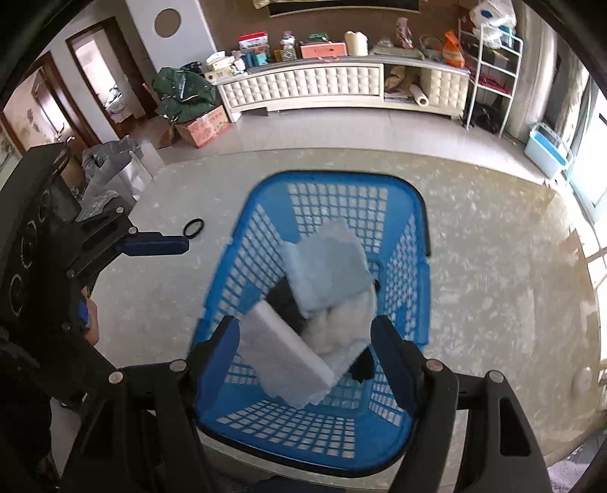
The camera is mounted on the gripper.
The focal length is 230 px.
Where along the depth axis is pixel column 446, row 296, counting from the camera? about 27.3 centimetres
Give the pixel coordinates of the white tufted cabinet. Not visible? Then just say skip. column 323, row 87
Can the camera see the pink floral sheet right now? nope
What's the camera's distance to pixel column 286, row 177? about 24.3 centimetres
